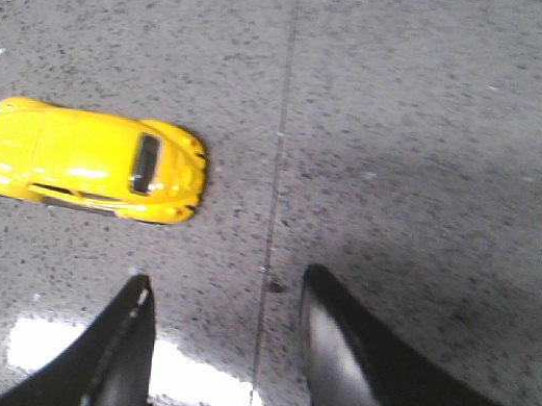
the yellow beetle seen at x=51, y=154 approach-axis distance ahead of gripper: 0.110 meters
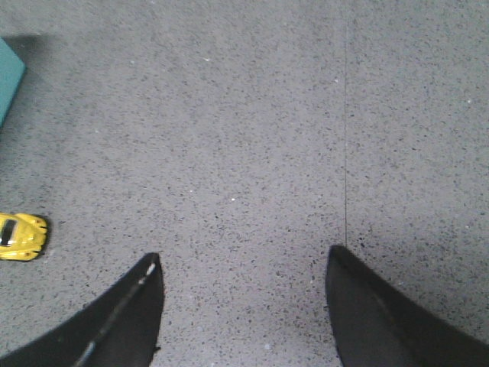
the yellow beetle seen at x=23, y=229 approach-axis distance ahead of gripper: 0.222 meters
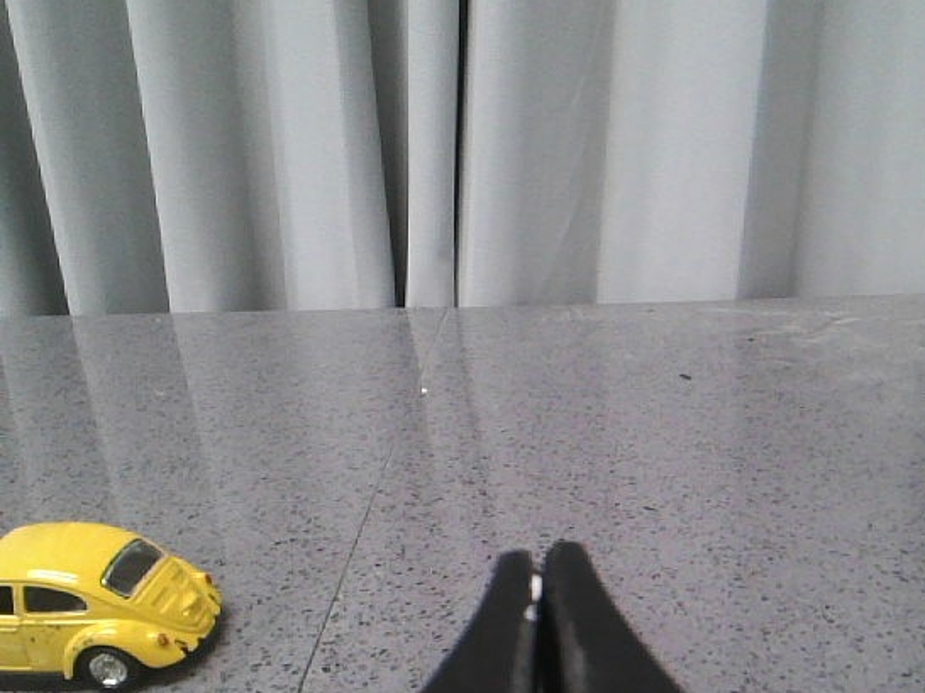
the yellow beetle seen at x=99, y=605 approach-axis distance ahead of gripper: 0.118 meters
